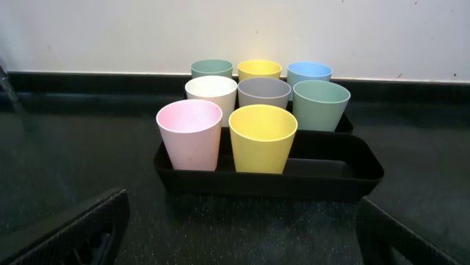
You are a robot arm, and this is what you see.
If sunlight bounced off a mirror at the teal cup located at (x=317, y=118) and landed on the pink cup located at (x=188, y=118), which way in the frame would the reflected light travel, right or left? Left.
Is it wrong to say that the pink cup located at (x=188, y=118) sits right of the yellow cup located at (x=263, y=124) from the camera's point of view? Yes.
